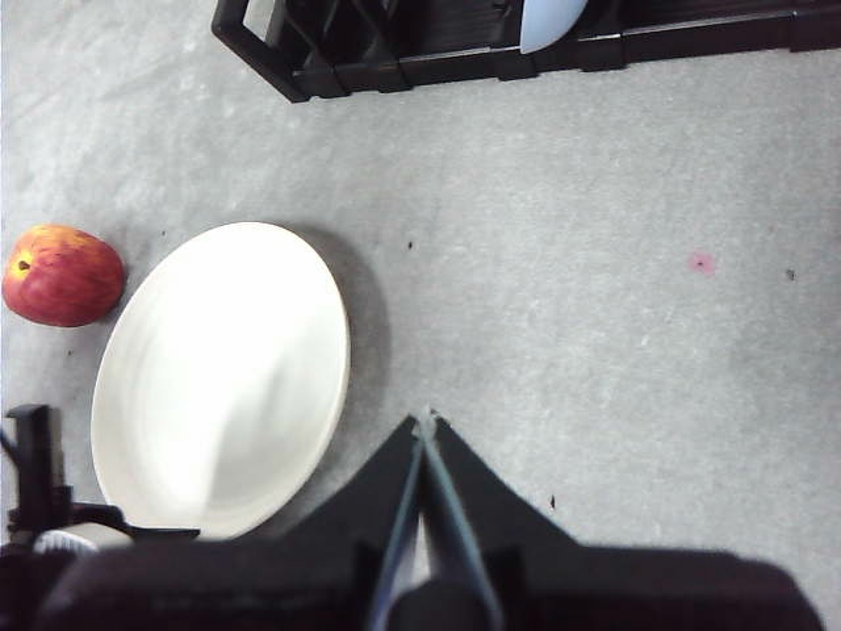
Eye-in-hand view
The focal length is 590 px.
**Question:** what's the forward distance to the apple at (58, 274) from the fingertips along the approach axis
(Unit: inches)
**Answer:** approx. 11.1 in

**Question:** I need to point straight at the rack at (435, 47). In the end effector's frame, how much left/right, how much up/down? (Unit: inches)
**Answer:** right 0.1 in and up 3.6 in

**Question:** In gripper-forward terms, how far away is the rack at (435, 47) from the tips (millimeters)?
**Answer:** approx. 298 mm

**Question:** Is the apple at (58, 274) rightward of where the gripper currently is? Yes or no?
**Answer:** no

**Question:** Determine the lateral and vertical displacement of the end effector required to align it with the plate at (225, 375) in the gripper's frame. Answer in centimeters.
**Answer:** left 13.6 cm and down 10.8 cm

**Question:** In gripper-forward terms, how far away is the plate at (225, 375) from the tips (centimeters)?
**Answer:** approx. 24.7 cm

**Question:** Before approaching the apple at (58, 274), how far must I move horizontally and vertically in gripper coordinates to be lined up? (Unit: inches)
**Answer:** left 10.0 in and down 1.9 in

